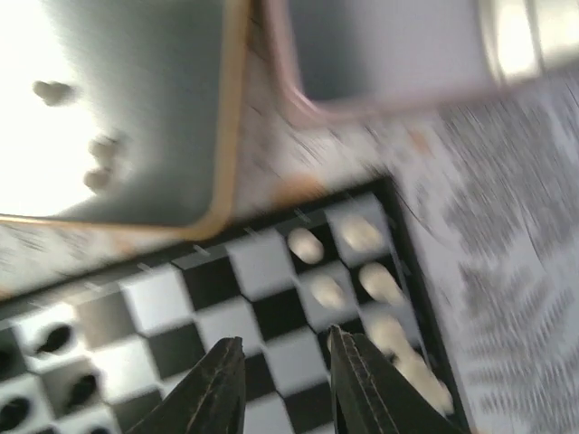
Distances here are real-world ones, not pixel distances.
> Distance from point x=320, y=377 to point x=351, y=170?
~5.2 inches
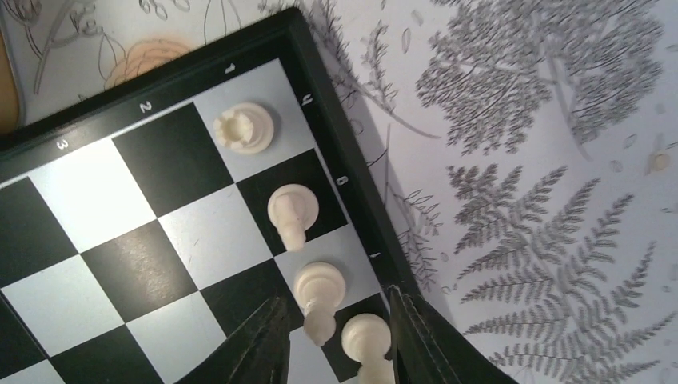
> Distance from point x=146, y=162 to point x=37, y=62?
~2.3 inches
